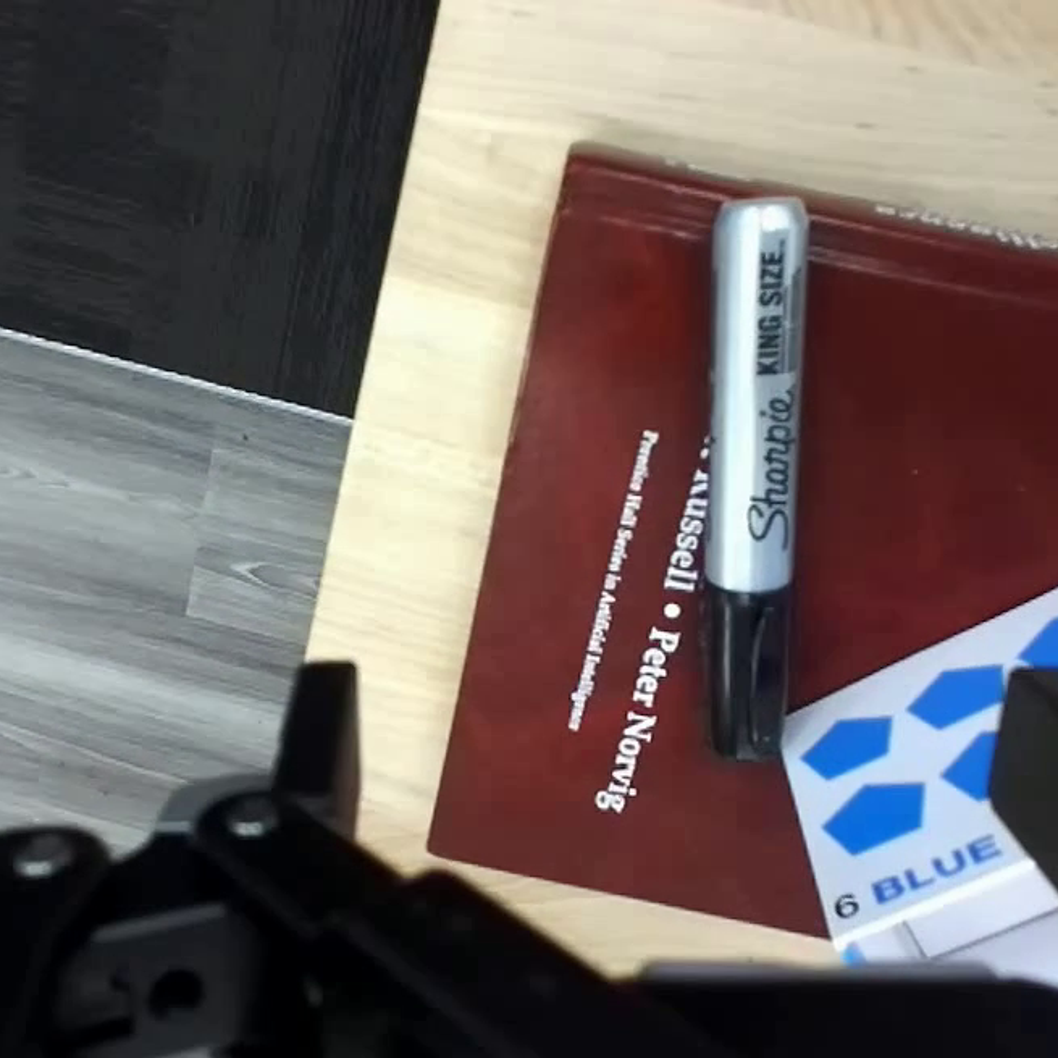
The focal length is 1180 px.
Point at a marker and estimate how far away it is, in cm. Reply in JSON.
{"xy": [764, 223], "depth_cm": 25.6}
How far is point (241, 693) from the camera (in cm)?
136.8
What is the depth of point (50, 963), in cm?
9.4
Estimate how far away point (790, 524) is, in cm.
28.2
